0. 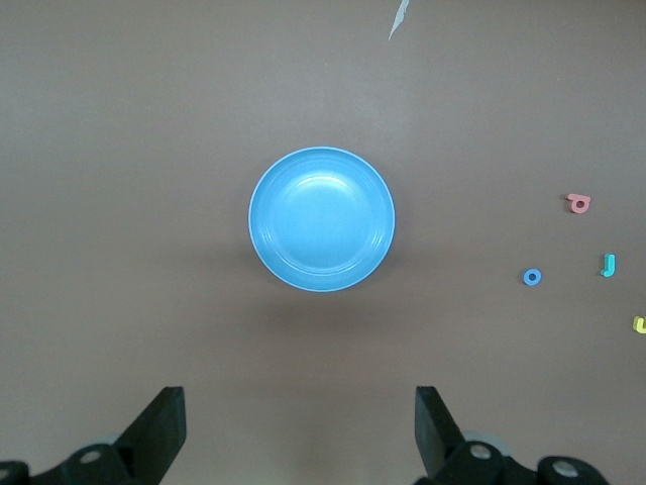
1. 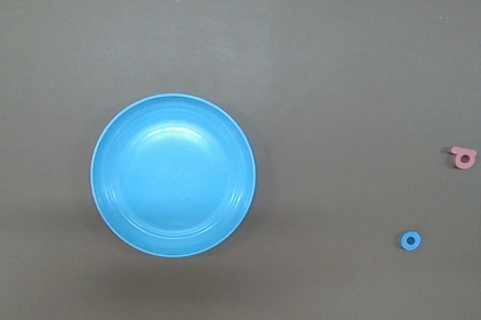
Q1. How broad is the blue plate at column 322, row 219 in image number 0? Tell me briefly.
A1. Close to 199 millimeters.

